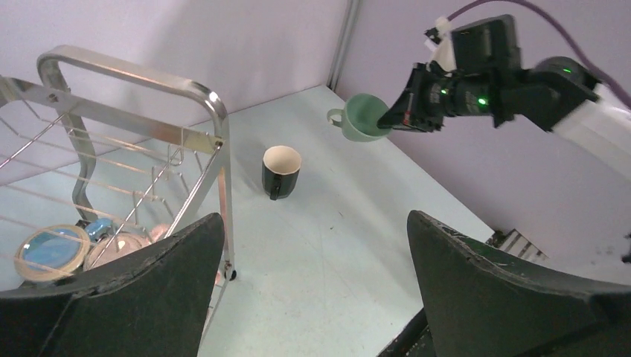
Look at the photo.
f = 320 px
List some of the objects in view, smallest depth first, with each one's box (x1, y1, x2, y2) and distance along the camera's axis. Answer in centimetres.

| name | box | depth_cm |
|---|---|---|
| blue round lid | [22, 228, 81, 271] | 43.0 |
| metal dish rack | [0, 45, 236, 334] | 44.2 |
| black mug | [262, 146, 301, 200] | 71.7 |

